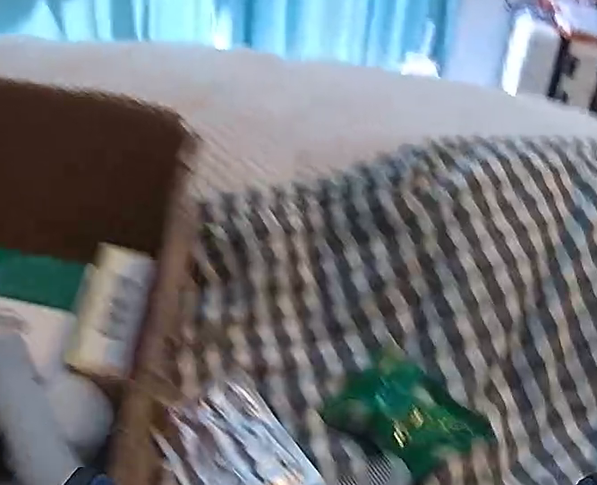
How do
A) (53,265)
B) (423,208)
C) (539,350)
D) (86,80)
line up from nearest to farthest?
(53,265), (539,350), (423,208), (86,80)

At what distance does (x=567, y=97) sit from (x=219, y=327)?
5.309 ft

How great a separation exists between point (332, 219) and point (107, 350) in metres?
0.21

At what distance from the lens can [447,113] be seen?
528 mm

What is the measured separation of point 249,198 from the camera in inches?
15.60

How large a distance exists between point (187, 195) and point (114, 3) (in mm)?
1286

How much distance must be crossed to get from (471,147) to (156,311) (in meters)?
0.29

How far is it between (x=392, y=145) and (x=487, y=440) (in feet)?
0.85

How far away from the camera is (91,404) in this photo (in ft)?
0.65

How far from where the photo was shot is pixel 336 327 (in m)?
0.36

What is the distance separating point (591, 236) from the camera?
35.2 cm

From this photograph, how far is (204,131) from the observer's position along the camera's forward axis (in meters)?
0.47

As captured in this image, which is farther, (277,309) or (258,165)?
(258,165)

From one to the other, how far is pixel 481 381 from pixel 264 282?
0.16 metres

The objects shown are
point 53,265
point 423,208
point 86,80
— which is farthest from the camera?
point 86,80

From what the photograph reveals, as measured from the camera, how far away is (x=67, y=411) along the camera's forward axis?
0.19 meters

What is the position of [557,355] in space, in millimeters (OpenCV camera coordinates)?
(168, 70, 325)

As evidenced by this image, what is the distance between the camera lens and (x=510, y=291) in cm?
34.3

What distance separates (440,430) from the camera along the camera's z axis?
29.1 cm

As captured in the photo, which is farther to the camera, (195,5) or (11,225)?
(195,5)

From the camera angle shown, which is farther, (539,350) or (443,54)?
(443,54)

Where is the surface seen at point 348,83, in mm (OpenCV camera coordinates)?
(51, -170, 569)

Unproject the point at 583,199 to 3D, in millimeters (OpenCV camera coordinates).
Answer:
(212, -38, 375)
